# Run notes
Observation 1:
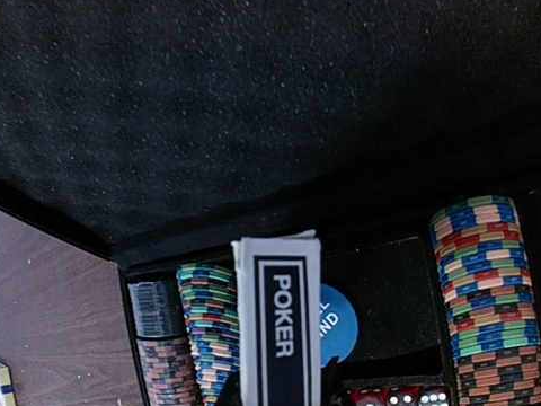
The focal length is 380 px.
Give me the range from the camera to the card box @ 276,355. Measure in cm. It's 7.4 centimeters away.
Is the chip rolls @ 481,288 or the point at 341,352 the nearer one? That would be the chip rolls @ 481,288.
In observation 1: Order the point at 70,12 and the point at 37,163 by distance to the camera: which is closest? The point at 70,12 is nearer.
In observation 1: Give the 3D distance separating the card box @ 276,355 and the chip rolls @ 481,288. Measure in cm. Just about 9.7 centimeters.
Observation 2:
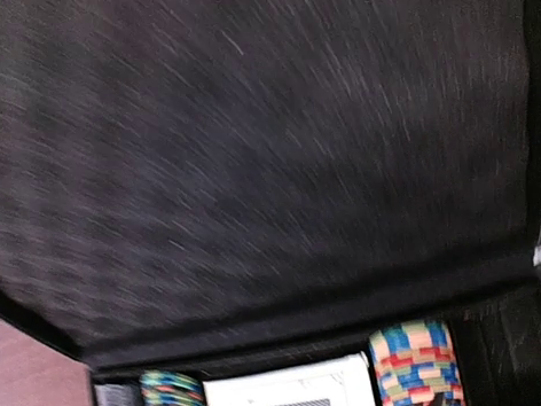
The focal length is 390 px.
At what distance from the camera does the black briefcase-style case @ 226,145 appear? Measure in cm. Depth: 12.6 centimeters.
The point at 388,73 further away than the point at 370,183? Nope
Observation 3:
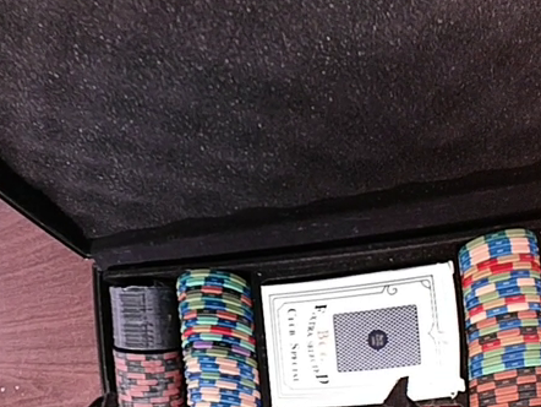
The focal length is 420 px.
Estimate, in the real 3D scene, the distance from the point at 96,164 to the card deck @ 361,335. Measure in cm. Straight line: 14.3 centimeters.
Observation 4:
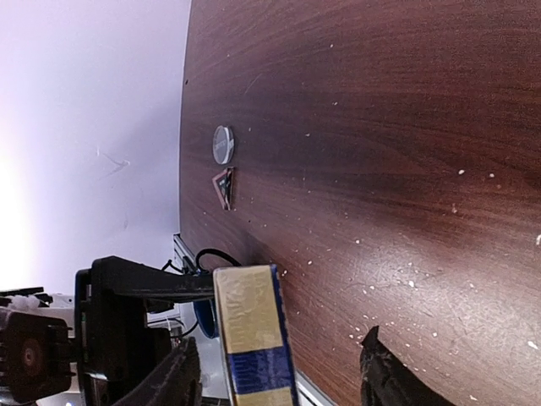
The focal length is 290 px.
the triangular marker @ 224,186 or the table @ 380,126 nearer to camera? That would be the table.
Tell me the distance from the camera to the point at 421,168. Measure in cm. About 18.2 centimeters.
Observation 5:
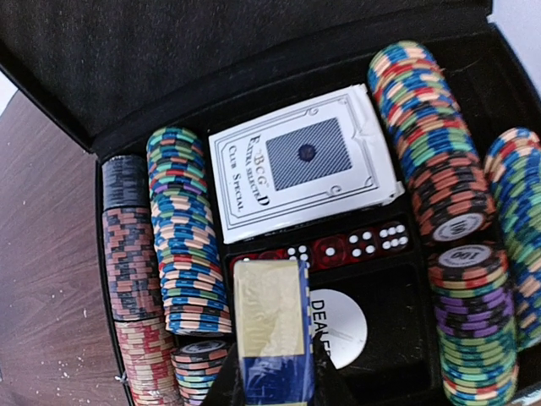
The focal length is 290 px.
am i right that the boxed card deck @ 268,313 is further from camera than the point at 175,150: Nope
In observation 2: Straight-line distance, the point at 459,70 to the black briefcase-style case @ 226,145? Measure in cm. Somewhere around 7.8 centimeters.
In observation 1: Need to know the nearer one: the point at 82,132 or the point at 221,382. The point at 82,132 is nearer.
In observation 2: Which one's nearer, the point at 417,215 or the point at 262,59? I'd say the point at 262,59.
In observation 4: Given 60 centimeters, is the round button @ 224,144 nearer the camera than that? Yep
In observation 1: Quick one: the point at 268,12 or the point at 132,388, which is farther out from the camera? The point at 132,388.
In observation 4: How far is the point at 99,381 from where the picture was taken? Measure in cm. Maybe 11.7 centimeters.
